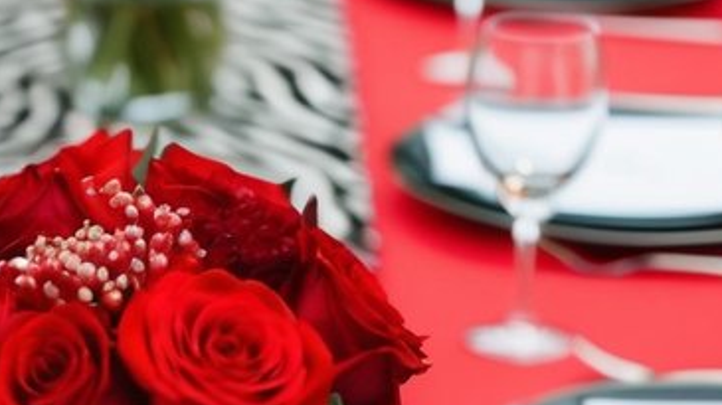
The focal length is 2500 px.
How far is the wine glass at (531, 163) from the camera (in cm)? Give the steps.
Edge pixels: (546, 15), (502, 360)
Real span: about 22.1 cm
Span in the image = sqrt((546 - 502)^2 + (360 - 15)^2) = 348 px
Distance = focal length * real span / span in the image = 2500 * 22.1 / 348 = 158.8 cm
